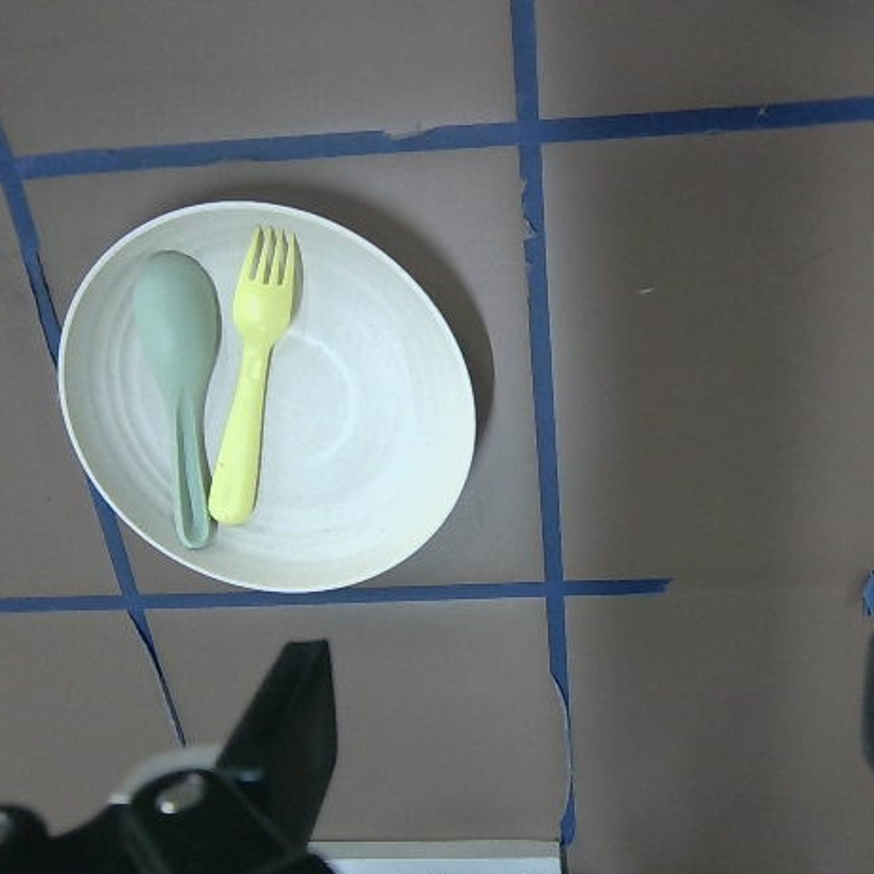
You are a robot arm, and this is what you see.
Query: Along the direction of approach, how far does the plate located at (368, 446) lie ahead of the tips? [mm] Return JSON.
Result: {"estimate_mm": 291}
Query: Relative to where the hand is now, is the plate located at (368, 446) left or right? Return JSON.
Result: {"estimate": "left"}
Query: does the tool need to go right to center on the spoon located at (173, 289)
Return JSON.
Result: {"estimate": false}
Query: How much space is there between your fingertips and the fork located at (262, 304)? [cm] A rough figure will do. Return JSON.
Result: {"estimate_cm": 30}
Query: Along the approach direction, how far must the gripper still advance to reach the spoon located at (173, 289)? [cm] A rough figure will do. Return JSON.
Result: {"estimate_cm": 27}
